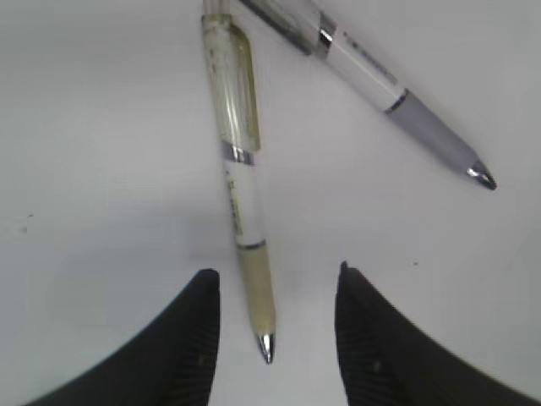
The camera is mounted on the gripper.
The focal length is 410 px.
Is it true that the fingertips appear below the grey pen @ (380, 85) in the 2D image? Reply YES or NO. YES
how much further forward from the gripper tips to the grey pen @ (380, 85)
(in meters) Approx. 0.06m
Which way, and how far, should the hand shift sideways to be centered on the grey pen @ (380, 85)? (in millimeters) Right: 38mm
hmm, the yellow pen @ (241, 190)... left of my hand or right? Left
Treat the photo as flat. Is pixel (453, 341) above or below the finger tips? Below
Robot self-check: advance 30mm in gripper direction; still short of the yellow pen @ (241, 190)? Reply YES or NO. YES
